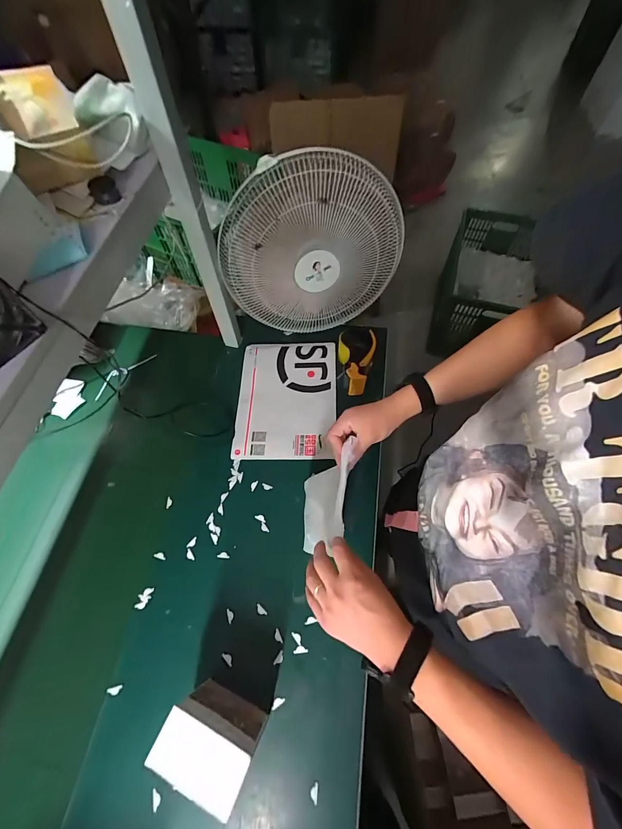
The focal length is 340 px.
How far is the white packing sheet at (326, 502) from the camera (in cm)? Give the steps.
Edge pixels: (344, 443), (329, 552)
Actual span ≈ 17.7 cm
Span in pixels = √((344 − 329)² + (552 − 443)²) = 110 px
Depth = focal length × actual span / span in pixels = 340 × 17.7 / 110 = 54.7 cm
